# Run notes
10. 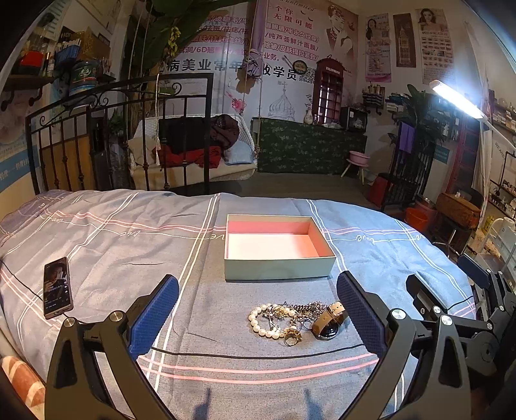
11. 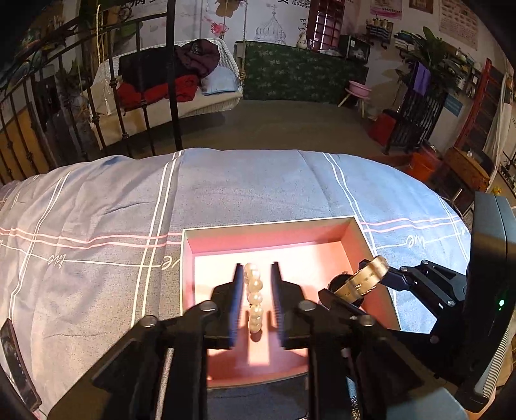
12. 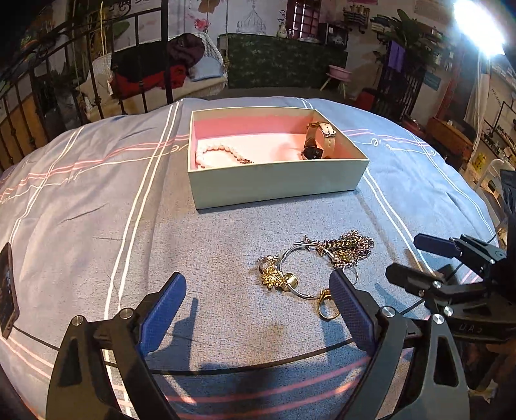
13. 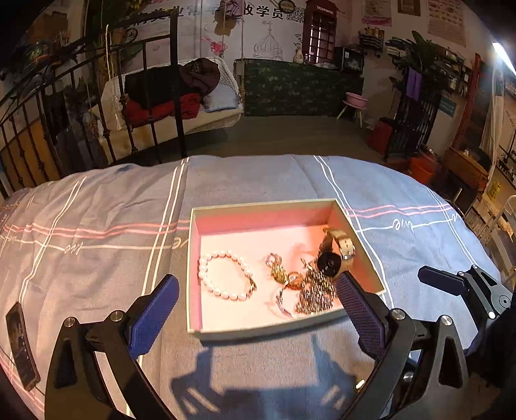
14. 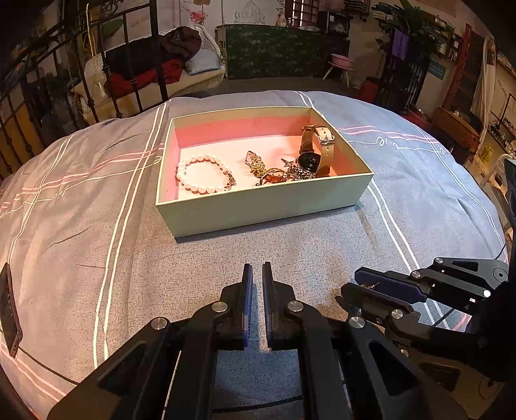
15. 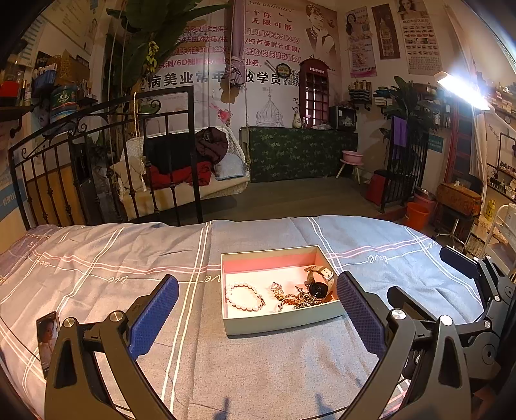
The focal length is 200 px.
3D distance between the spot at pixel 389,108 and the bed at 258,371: 296.2 centimetres
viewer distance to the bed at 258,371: 20.2 centimetres
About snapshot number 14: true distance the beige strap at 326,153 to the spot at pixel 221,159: 12.1 centimetres
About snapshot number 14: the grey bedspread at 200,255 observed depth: 16.2 centimetres
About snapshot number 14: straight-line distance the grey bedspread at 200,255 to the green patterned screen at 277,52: 262.2 centimetres
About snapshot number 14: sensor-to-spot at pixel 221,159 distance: 22.9 centimetres
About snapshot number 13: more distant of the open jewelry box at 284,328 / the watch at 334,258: the watch
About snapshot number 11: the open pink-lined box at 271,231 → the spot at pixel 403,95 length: 287.7 centimetres
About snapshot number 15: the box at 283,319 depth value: 25.6 centimetres
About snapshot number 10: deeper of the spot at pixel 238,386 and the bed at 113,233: the bed at 113,233
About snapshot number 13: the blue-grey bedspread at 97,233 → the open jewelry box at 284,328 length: 33.8 centimetres
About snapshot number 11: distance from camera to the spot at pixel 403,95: 168.0 centimetres
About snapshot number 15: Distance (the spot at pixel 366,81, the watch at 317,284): 344.5 centimetres
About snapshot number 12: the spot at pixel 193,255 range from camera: 15.9 centimetres
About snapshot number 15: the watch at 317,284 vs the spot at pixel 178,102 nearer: the watch at 317,284
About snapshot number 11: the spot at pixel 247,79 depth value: 180.1 centimetres
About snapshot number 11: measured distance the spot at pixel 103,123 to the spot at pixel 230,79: 90.6 centimetres
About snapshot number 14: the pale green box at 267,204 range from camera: 16.4 centimetres
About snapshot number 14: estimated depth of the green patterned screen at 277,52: 177.8 centimetres
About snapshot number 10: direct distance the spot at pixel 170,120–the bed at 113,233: 149.3 centimetres
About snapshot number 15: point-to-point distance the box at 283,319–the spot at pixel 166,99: 274.4 centimetres
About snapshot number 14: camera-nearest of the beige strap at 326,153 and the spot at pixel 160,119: the beige strap at 326,153
